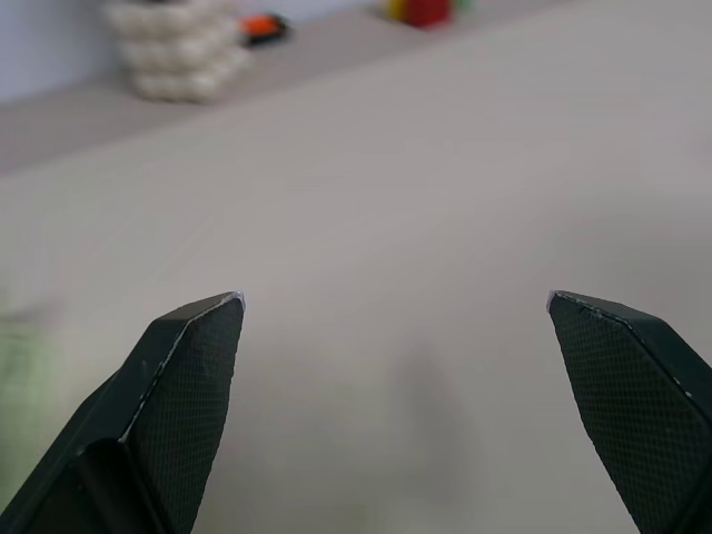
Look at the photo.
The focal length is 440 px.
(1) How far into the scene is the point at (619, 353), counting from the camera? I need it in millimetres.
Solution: The depth is 75 mm.
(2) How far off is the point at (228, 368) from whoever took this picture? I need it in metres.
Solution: Estimated at 0.092 m.
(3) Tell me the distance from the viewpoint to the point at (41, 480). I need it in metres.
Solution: Maybe 0.053 m.
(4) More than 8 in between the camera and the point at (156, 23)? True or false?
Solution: True
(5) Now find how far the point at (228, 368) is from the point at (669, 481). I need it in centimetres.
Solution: Roughly 7.8 cm.
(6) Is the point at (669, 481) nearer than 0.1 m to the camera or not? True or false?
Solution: True
